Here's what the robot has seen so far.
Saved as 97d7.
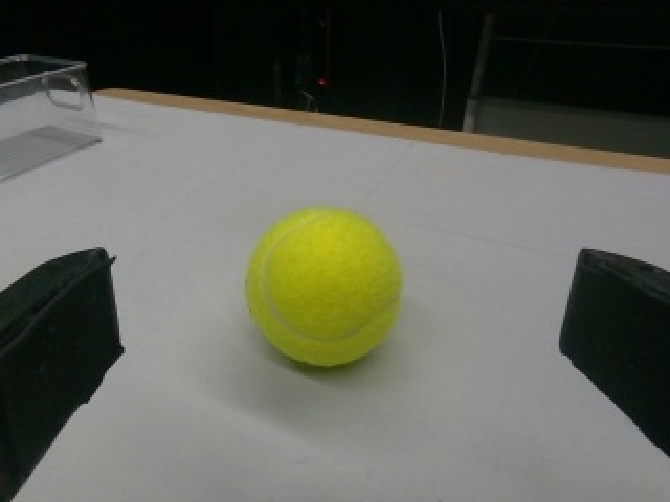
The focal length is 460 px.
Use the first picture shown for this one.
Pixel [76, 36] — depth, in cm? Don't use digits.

one hundred two centimetres

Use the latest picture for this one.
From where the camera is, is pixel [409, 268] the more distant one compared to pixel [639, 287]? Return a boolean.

true

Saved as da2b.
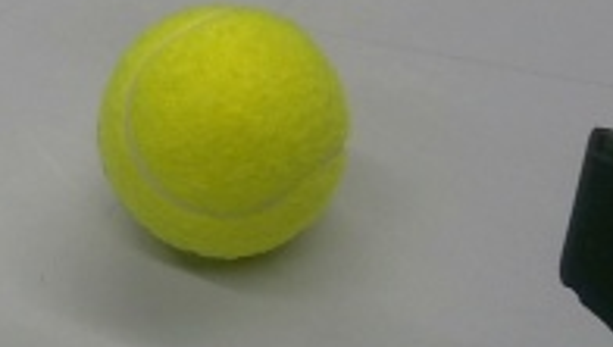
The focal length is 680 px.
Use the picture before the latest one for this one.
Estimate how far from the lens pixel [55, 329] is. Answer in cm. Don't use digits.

six centimetres

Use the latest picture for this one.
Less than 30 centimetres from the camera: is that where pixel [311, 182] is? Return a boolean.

true

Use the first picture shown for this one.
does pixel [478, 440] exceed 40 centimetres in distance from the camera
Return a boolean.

false

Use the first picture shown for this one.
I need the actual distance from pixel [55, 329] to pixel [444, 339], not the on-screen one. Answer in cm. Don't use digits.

eighteen centimetres

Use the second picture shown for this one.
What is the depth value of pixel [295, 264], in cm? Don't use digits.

nineteen centimetres

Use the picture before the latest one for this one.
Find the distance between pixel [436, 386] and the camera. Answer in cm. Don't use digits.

twenty centimetres

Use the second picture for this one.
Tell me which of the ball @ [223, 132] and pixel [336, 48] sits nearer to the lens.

the ball @ [223, 132]

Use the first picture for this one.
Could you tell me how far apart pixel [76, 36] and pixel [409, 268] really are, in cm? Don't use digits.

one hundred twelve centimetres

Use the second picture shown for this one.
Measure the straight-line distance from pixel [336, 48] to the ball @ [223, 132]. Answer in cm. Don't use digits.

fifteen centimetres

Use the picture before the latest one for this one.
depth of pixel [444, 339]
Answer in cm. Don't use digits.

twenty-two centimetres

